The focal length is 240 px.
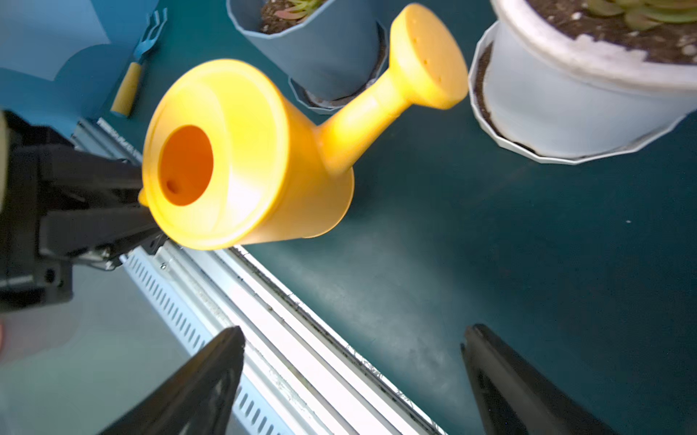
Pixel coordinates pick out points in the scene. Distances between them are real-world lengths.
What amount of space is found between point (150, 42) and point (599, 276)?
0.771 m

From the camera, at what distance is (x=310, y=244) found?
0.986 ft

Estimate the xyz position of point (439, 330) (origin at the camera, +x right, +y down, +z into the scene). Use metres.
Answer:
(0.089, 0.115, 0.239)

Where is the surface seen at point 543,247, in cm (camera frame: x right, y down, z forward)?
(17.9, 3.7, 22.3)

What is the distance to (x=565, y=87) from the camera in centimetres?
15.0

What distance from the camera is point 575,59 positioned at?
0.116 m

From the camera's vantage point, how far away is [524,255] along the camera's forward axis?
0.745ft

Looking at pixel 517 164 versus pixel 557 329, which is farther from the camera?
pixel 517 164

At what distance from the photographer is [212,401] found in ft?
0.253

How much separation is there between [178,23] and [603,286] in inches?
28.86

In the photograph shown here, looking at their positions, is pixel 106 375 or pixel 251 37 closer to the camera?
pixel 251 37

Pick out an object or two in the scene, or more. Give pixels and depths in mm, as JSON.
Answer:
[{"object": "yellow watering can", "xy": [245, 158], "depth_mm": 116}, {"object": "tabletop", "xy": [528, 264], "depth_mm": 225}]

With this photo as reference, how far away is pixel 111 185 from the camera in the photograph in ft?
0.462

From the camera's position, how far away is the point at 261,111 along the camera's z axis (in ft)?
0.384

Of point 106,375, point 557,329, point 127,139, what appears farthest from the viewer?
point 127,139

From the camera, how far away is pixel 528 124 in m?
0.208

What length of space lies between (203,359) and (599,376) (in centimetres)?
28.8

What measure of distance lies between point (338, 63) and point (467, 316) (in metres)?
0.266
